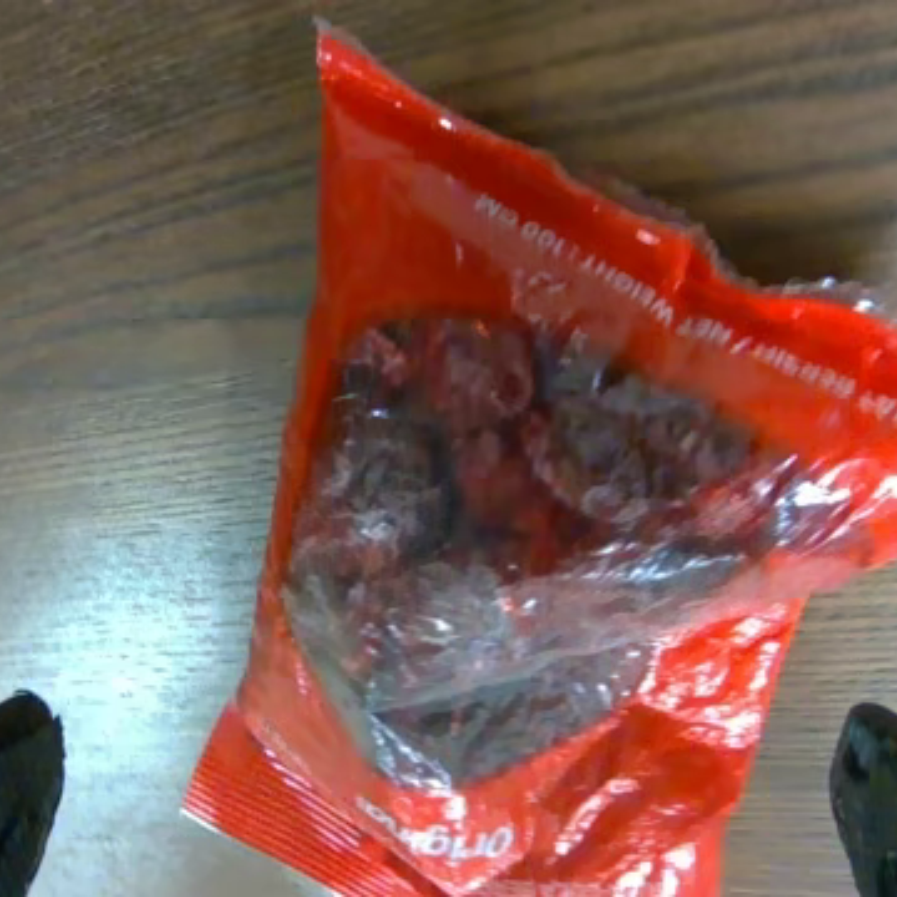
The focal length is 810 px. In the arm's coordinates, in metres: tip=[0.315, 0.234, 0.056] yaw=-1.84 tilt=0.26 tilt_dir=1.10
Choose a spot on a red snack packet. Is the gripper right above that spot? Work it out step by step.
Red snack packet: pixel (619, 444)
Spot straight below the gripper: (482, 637)
Gap right in the picture ≈ 0.016 m
Gap up in the picture ≈ 0.030 m
Picture right, in the arm's axes = (cos(yaw), sin(yaw)) = (cos(-1.84), sin(-1.84)) = (-0.266, -0.964)
Picture up, in the arm's axes = (-sin(yaw), cos(yaw)) = (0.964, -0.266)
Move = gap right × picture right + gap up × picture up = 0.016 × (-0.266, -0.964) + 0.030 × (0.964, -0.266) = (0.025, -0.023) m
Target = tip + move = (0.315, 0.234) + (0.025, -0.023) = (0.340, 0.211) m
Length of the move = √(0.025² + (-0.023)²) = 0.034 m
Lined up (within 0.02 m)? 0.034 ≥ 0.02, so no
